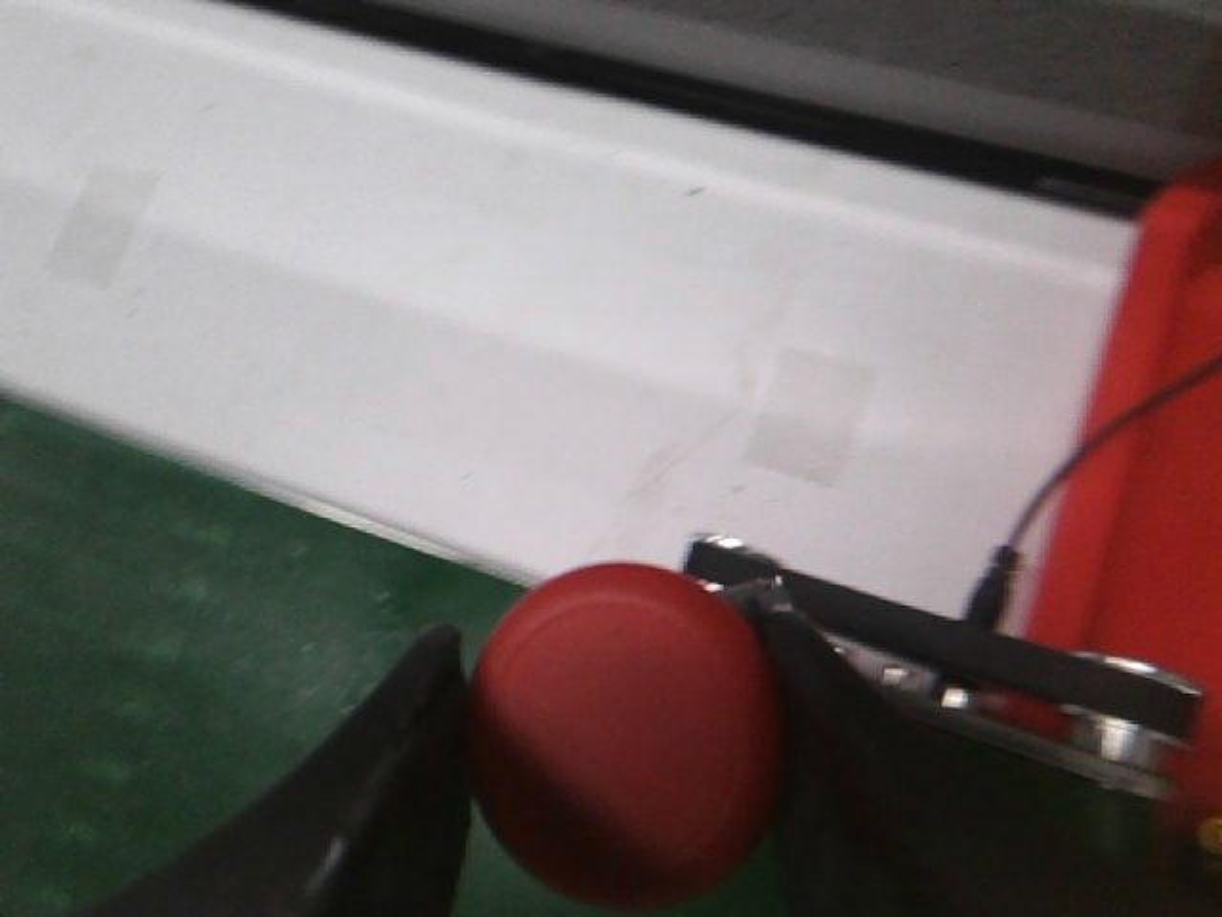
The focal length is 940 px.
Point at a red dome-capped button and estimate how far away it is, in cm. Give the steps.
Position in the image: (625, 707)
Opposite edges: (472, 735), (779, 735)
Span in the image = 779 - 472 = 307 px
Physical span ~ 3.3 cm
Distance from the camera = focal length * physical span / span in the image = 940 * 3.3 / 307 = 10.1 cm
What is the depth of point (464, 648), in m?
0.104
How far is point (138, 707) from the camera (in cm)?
23.0
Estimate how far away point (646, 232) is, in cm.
31.9
